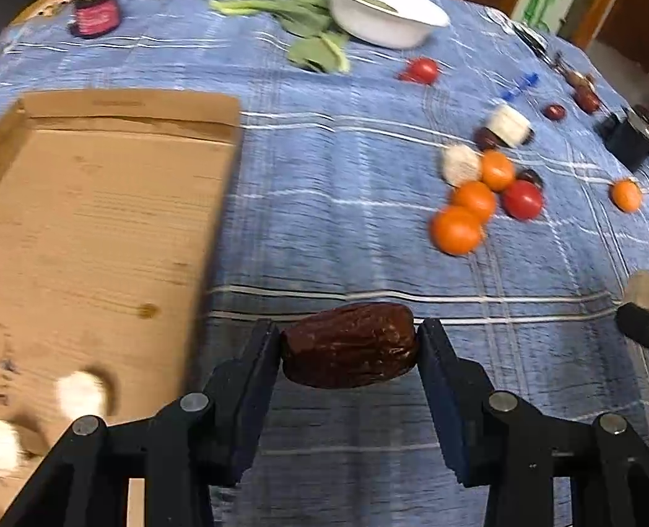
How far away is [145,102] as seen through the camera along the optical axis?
0.23 metres

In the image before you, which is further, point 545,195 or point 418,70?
point 418,70

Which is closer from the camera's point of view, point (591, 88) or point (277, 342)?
point (277, 342)

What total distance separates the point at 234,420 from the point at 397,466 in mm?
126

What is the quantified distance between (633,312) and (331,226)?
0.19 metres

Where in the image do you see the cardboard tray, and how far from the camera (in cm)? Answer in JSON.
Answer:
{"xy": [60, 209], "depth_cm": 21.1}

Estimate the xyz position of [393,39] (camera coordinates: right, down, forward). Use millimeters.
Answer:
(72, -239, 353)

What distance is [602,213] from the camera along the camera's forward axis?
0.29 meters

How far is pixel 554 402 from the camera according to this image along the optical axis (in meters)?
0.19

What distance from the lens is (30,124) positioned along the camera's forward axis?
237 mm

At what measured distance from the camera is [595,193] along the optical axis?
304mm

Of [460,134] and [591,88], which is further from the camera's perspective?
[591,88]

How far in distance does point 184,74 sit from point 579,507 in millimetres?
358

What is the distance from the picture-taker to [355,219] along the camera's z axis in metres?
0.24

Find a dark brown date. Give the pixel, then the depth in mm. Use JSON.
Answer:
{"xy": [349, 354], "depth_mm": 107}

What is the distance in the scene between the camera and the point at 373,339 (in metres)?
0.11

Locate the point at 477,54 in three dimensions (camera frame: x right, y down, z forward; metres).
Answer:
(0.197, -0.268, 0.409)

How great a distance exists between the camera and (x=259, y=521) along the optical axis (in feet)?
0.48

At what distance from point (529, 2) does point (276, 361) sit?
4.059 feet
